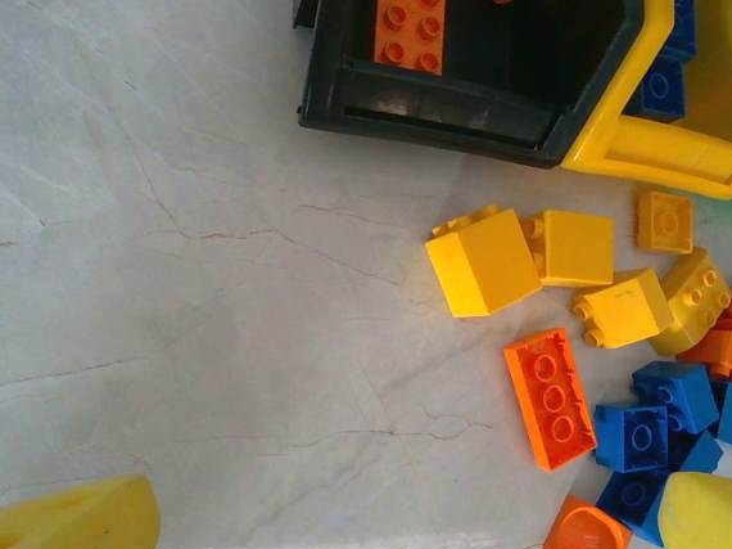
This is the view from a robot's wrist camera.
Operator: For the flat orange brick at pixel (549,397), the stationary target, which direction must the black bin at pixel (424,109) be moved horizontally in the image?
Robot: Right.
Operator: is the black bin at pixel (424,109) down or up from the flat orange brick at pixel (549,397) in the frame
Robot: Up.
